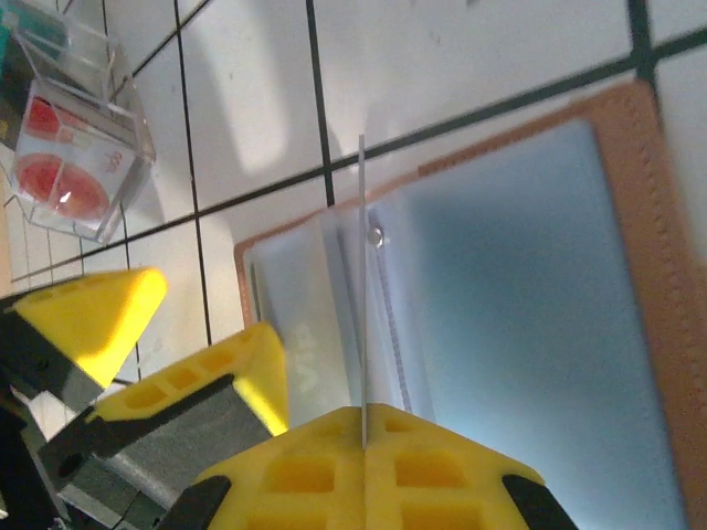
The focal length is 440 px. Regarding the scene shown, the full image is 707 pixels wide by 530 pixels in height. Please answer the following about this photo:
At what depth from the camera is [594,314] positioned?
0.332 feet

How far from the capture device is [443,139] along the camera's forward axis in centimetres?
12.8

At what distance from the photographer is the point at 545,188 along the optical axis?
0.354 feet

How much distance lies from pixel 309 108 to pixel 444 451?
13.5 centimetres

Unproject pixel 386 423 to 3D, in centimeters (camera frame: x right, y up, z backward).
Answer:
(0.6, -2.9, -8.2)

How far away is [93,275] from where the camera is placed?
0.21 meters

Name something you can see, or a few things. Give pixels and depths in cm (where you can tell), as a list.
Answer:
- card holder (530, 277): 11.0 cm
- thin card (363, 287)

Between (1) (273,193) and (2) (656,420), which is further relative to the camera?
(1) (273,193)

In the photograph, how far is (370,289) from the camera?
0.481 ft

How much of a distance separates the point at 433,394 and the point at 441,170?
0.218 ft

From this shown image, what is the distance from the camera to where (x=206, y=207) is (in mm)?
222

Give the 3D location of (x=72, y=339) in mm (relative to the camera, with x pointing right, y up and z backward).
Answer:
(-130, -32, -200)

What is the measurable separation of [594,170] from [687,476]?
6.9 centimetres

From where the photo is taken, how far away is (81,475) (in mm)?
103

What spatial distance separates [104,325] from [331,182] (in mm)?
136

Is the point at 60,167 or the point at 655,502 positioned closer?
the point at 655,502

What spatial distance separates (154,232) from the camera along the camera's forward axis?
0.871ft

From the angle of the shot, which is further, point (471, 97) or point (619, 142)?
point (471, 97)
